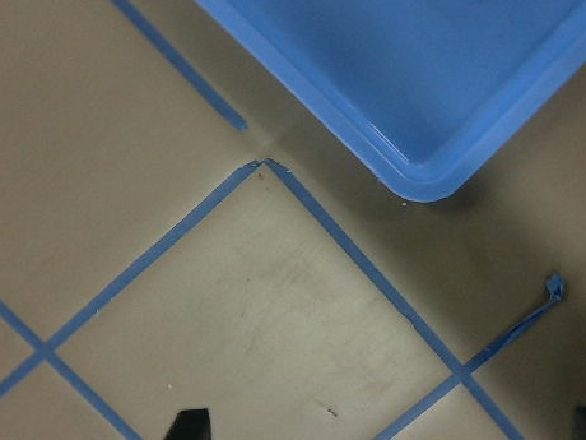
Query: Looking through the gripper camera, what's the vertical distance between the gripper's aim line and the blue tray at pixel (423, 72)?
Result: Up by 0.126 m.
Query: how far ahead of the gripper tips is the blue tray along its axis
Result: 0.304 m.
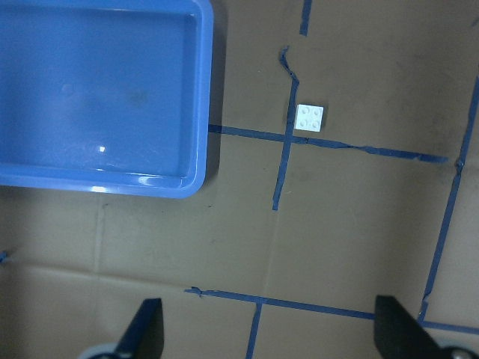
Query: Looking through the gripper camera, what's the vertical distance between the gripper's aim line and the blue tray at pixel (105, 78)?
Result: Up by 0.166 m.
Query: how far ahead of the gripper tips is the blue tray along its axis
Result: 0.325 m.
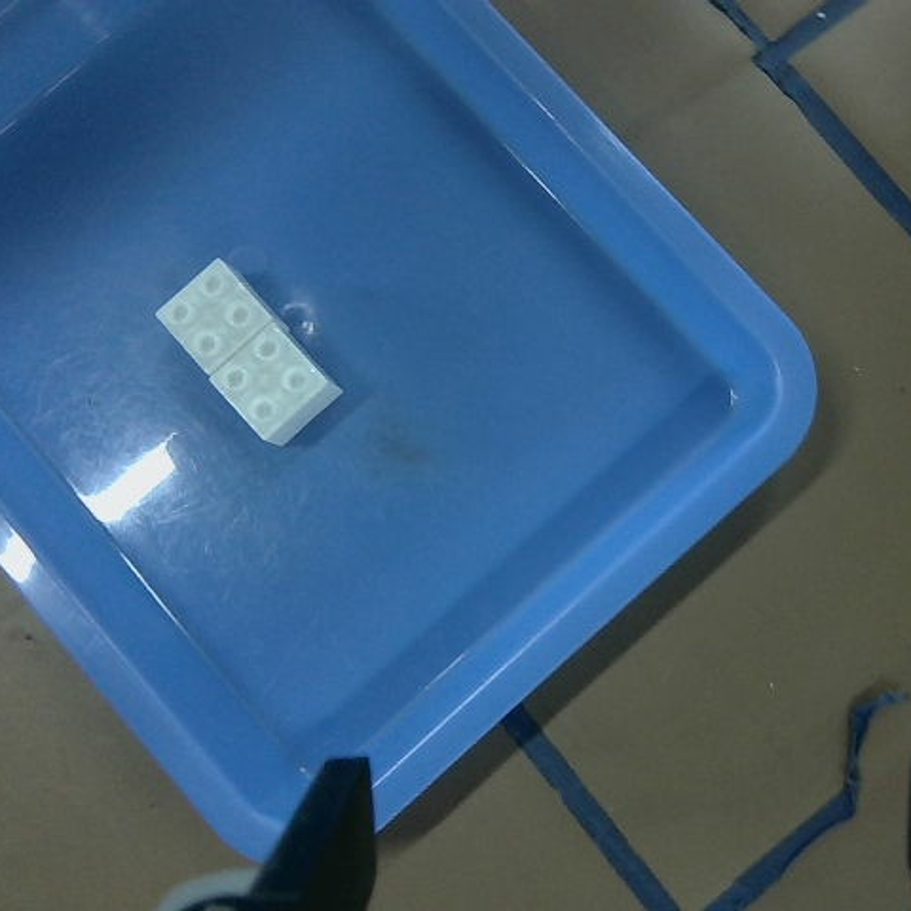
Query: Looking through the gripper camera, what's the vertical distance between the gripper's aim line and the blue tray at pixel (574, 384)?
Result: Up by 0.069 m.
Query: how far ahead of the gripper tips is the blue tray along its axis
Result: 0.187 m.
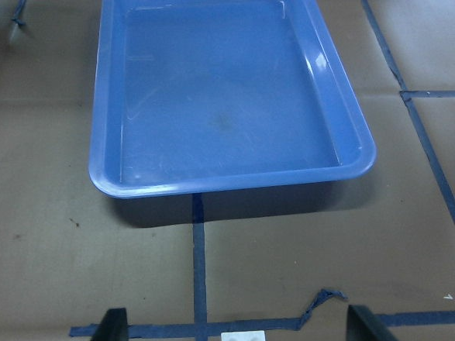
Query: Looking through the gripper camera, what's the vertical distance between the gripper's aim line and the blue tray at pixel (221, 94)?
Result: Up by 0.138 m.
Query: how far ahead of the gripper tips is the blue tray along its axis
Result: 0.260 m.
